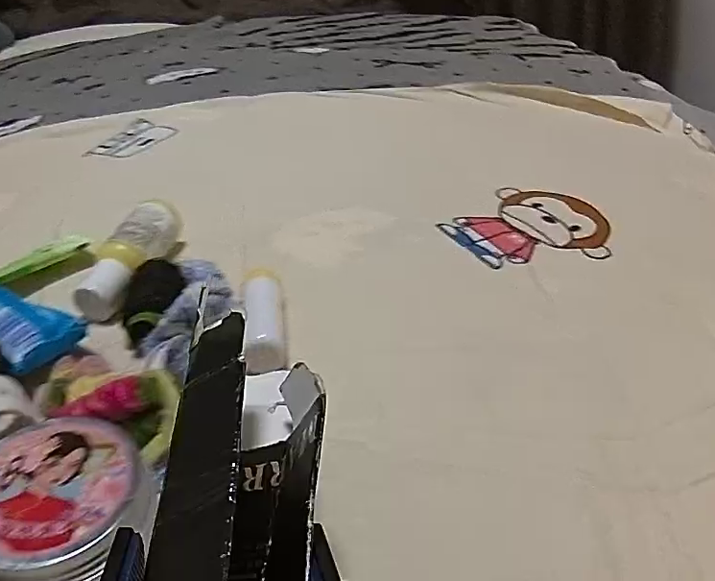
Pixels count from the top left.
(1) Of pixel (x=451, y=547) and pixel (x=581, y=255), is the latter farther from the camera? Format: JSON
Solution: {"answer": true}
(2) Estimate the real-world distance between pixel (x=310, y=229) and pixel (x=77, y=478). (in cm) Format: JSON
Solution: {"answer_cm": 22.0}
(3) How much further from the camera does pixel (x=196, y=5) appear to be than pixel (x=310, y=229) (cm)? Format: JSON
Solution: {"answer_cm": 102.8}
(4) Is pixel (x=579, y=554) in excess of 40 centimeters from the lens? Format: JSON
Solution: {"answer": false}
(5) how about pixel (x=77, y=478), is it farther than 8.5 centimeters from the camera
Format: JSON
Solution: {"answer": true}
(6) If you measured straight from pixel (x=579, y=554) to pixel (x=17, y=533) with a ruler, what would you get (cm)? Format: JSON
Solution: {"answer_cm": 17.8}
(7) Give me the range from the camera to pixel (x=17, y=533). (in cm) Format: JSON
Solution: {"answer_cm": 14.0}
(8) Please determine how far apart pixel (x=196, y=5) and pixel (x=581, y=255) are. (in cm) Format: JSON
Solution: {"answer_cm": 136.9}
